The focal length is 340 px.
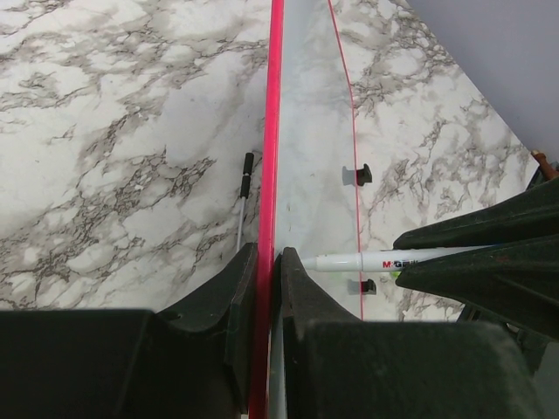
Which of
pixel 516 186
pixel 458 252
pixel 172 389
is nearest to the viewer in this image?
pixel 172 389

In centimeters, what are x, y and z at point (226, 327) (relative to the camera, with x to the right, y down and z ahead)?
(-1.1, 2.4, 7.1)

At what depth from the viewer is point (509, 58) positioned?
641 mm

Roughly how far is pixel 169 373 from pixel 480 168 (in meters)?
0.680

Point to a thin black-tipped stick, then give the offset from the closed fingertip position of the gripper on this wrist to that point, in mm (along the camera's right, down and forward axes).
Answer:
(245,179), offset (-36, -59, 256)

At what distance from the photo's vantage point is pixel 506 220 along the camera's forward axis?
0.444ft

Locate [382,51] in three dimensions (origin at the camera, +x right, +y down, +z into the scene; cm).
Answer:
(17.5, -28.2, 59.3)

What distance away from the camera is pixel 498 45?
25.17 inches

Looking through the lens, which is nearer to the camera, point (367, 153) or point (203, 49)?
point (203, 49)

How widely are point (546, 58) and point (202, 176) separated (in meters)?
0.651

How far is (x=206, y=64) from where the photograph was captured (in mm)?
436

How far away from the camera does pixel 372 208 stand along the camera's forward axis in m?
0.476

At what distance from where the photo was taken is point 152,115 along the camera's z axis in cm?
38.6

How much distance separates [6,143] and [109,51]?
152 millimetres

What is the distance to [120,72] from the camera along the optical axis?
1.265 feet

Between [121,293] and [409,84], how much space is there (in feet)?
1.820

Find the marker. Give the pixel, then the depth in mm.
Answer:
(367, 260), 153 mm

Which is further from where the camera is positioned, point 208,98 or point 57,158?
point 208,98

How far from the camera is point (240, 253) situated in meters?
0.131
